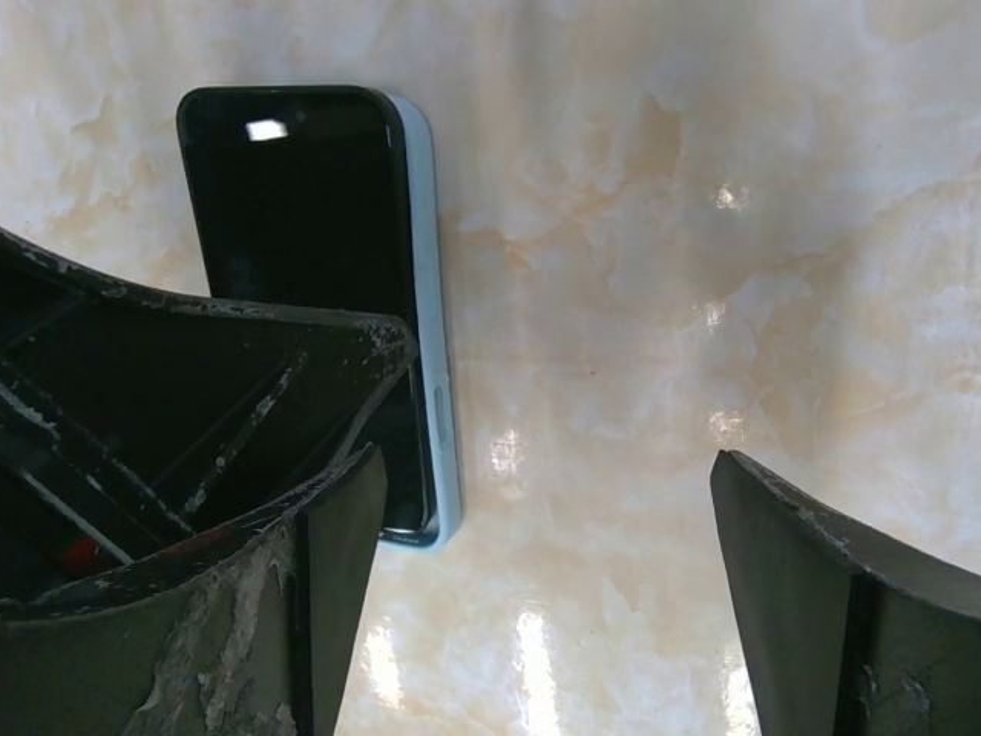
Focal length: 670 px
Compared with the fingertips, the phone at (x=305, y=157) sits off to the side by 7cm left.
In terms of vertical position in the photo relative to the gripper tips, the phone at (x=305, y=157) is further up.
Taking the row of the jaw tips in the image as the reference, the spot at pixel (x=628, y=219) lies above it.
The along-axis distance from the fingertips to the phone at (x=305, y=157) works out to 9cm.
